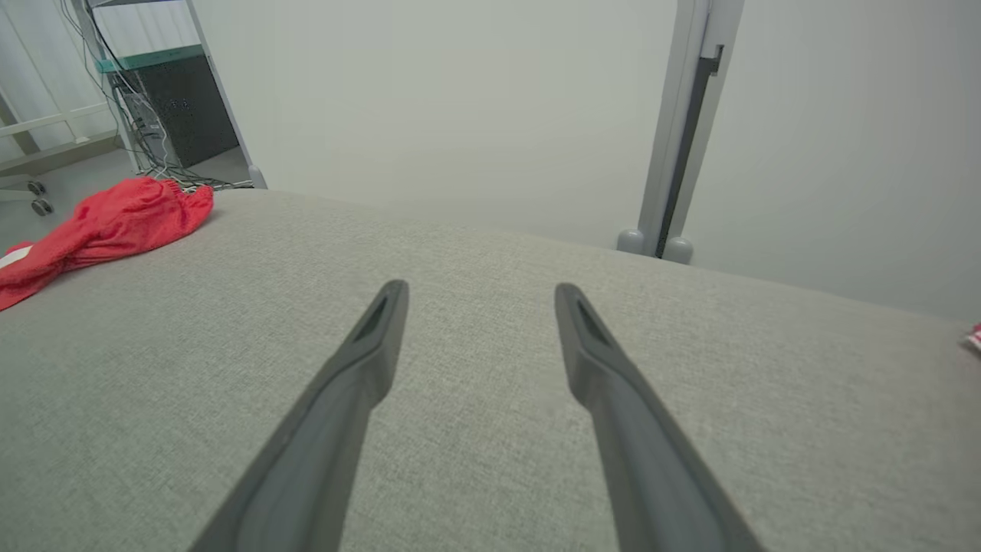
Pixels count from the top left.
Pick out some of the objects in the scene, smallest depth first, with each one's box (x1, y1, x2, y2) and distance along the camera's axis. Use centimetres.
1. red cloth: [0, 177, 213, 310]; 36.1 cm
2. white partition panel: [194, 0, 676, 247]; 56.8 cm
3. black computer tower: [113, 55, 238, 168]; 176.4 cm

